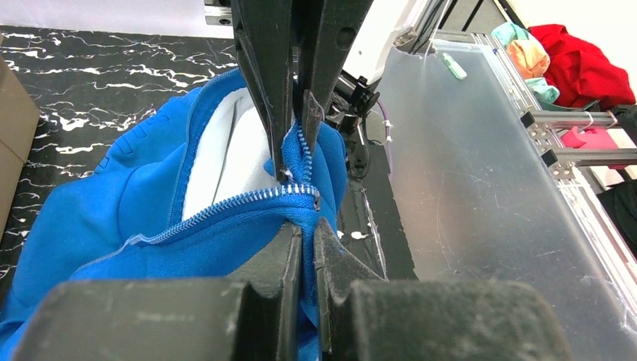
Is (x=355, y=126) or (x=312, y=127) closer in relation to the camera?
(x=312, y=127)

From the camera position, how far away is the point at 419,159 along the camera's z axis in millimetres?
644

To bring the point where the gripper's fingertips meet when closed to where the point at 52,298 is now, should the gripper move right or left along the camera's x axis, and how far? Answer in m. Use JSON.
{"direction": "left", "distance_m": 0.024}

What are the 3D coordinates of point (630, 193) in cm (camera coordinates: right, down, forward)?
(81.6, 2.6, 82.3)

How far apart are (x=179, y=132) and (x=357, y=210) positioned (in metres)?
0.322

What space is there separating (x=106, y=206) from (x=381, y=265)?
40.3cm

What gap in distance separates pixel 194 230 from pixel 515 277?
23.27 inches

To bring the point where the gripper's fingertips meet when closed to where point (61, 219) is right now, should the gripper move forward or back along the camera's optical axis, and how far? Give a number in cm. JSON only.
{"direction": "forward", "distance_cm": 25.8}

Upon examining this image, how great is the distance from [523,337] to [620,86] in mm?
1366

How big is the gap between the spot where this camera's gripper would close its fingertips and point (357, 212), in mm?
420

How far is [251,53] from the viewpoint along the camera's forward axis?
0.129 m

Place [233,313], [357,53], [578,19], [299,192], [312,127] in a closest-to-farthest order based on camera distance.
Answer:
[233,313] < [299,192] < [312,127] < [357,53] < [578,19]

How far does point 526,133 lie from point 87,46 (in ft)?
3.136

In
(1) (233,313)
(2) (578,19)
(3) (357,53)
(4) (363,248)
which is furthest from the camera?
(2) (578,19)

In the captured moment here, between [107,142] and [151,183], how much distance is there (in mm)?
178

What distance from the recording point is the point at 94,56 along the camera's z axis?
2.020 ft

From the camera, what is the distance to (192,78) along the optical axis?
63.5 centimetres

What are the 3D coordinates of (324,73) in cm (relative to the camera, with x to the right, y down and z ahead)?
(0.5, -4.7, 13.8)

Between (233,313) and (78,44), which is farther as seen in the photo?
(78,44)

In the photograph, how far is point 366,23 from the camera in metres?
0.441

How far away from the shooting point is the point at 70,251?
0.406 m

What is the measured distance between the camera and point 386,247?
0.535 meters

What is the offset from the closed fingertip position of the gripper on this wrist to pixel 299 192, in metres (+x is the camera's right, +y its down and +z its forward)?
(-0.003, -0.014, -0.020)

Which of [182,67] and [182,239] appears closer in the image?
[182,239]

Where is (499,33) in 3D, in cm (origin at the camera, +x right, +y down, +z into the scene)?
(62.5, -50.0, 107.0)

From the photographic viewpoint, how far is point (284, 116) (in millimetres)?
148

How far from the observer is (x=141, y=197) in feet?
1.396
